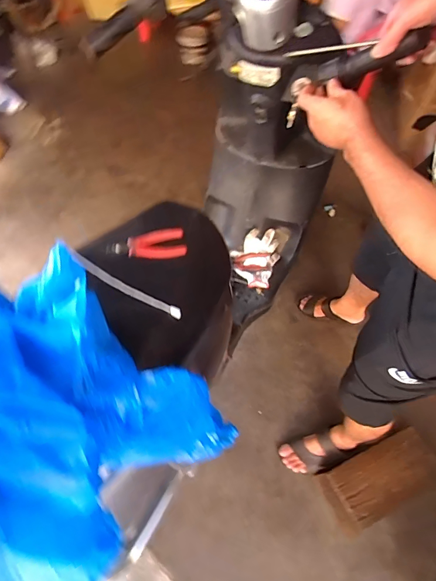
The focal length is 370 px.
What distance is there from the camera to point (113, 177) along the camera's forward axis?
1948 millimetres

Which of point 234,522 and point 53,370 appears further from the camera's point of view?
point 234,522

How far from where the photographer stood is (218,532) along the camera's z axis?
1.036 metres

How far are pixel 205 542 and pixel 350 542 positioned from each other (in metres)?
0.393

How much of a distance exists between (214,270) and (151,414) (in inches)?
12.75

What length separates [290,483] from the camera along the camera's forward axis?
1.112 m

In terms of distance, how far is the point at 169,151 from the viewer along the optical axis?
2.069 m

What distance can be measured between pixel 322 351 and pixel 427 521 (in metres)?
0.579

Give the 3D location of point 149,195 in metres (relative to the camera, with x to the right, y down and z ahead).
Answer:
(-0.352, -0.487, 1.889)

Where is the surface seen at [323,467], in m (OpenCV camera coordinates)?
(0.310, 0.519, 1.081)

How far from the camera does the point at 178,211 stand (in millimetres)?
719

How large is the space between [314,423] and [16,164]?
2022 mm

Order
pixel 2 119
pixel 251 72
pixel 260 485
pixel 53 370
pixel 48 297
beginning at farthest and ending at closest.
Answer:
1. pixel 2 119
2. pixel 260 485
3. pixel 251 72
4. pixel 48 297
5. pixel 53 370

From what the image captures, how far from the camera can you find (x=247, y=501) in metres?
1.086

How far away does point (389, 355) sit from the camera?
24.24 inches

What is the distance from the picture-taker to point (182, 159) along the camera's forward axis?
199.1 centimetres

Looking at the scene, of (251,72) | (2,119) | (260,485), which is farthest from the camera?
(2,119)

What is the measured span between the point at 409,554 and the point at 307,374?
565mm

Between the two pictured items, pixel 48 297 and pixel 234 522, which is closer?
pixel 48 297

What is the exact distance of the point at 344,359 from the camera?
1344mm

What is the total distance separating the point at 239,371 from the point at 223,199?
0.606m

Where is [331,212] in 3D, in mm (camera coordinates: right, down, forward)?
(551, -380, 1796)

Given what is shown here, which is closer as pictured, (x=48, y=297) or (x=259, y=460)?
(x=48, y=297)
